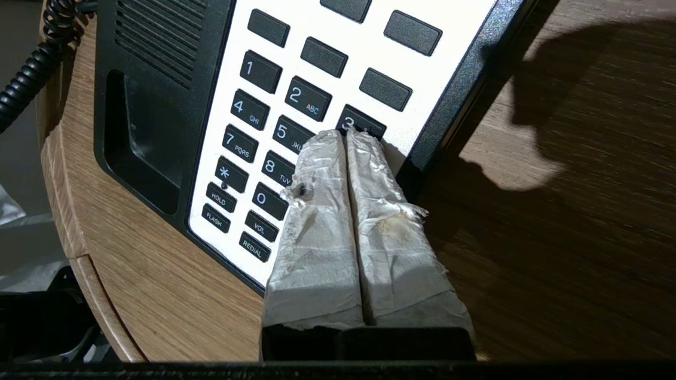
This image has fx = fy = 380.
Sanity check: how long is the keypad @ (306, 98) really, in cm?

Around 1.5 cm long.

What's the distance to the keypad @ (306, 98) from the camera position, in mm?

It's 126 mm away.

